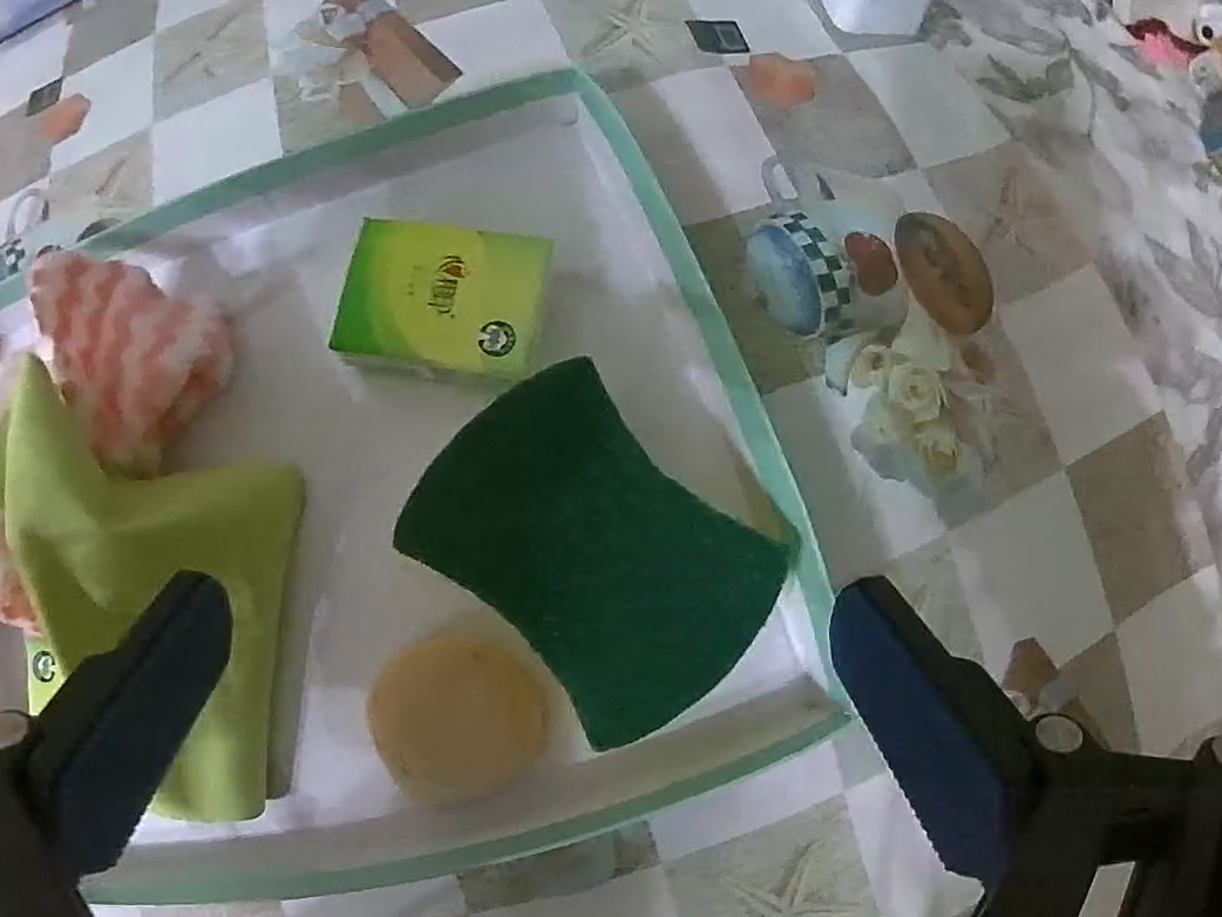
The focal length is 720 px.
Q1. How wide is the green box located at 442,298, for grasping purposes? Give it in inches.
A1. About 2.4 inches across.

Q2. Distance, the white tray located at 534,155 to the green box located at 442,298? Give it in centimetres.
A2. Straight line: 7.6 centimetres.

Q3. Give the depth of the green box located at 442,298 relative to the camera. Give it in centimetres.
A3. Close to 21.5 centimetres.

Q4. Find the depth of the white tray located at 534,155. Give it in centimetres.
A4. I'd say 25.6 centimetres.

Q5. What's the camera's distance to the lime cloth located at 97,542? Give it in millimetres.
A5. 162 millimetres or so.

